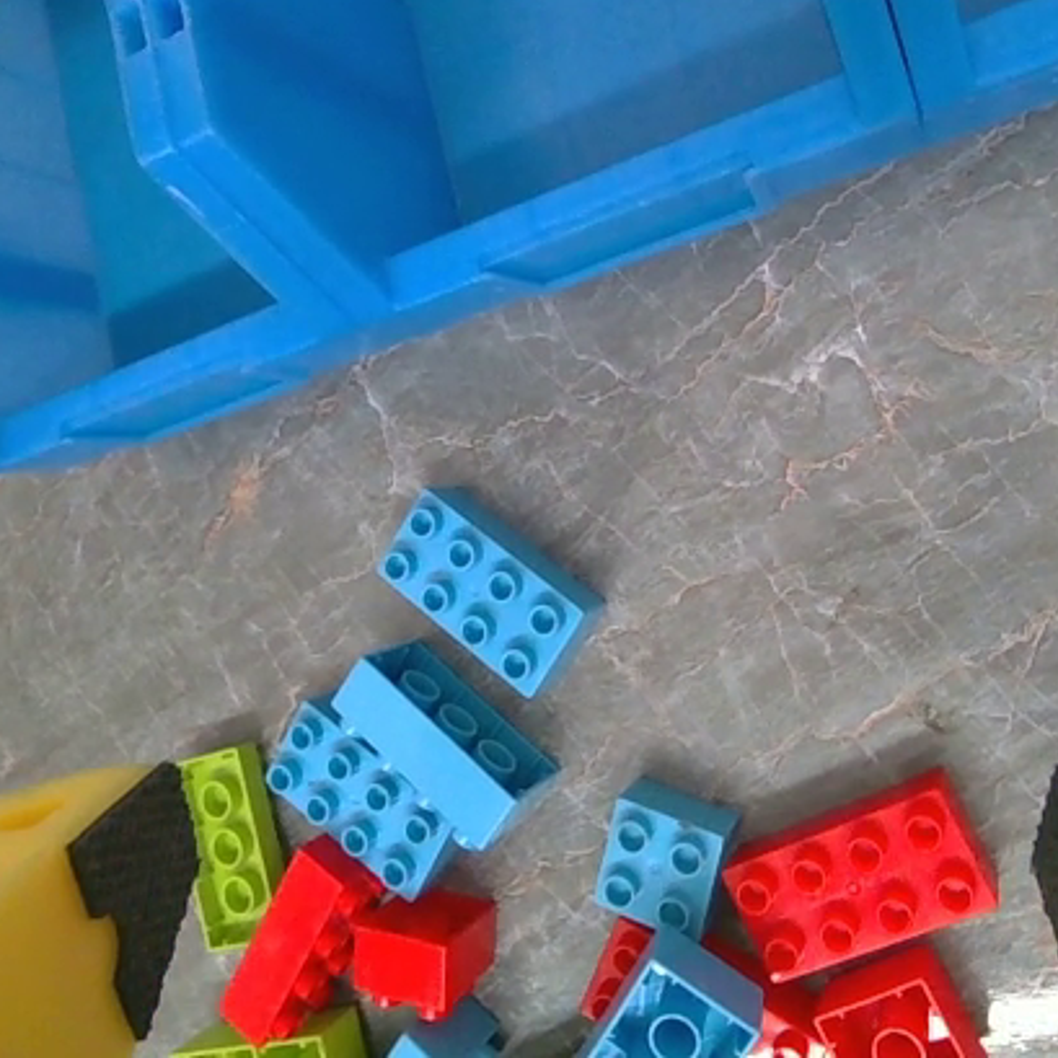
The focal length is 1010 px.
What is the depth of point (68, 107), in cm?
38.8
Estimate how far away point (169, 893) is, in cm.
9.0
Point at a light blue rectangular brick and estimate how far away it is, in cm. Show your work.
Pixel: (668, 836)
Opposite edges: (644, 922), (682, 793)
Span in the image = √((682 − 644)² + (922 − 793)²) = 134 px
True span ≈ 3.6 cm
Depth = focal length × true span ÷ span in the image = 1010 × 3.6 ÷ 134 = 27.1 cm
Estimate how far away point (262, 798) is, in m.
0.342
